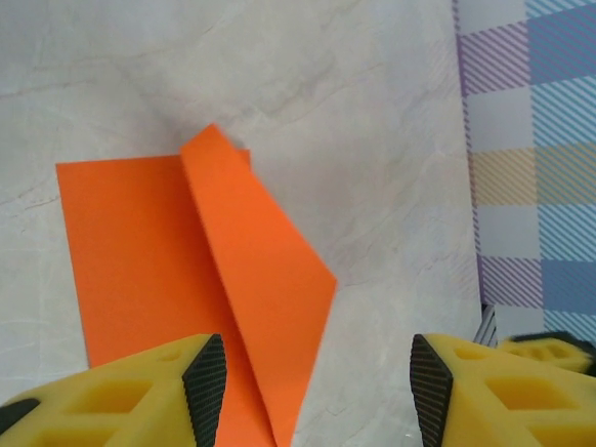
Operator: Tell me the gap between the fingertips and the orange paper seen at [142, 216].
(A) 8.1 inches
(B) 1.2 inches
(C) 2.3 inches
(D) 4.3 inches
Robot: D
